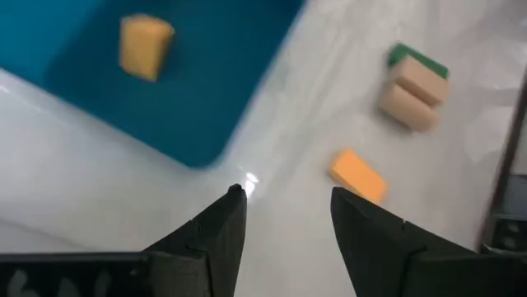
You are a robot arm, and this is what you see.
Q: Would the horizontal pixel coordinate of the centre be smaller than that of the orange block seen at (360, 177)?
A. yes
B. no
A: A
Q: If you stood in front of the camera facing into its lens, which hand would be on the side of the dark green block seen at (417, 59): right or left?
A. left
B. right
A: A
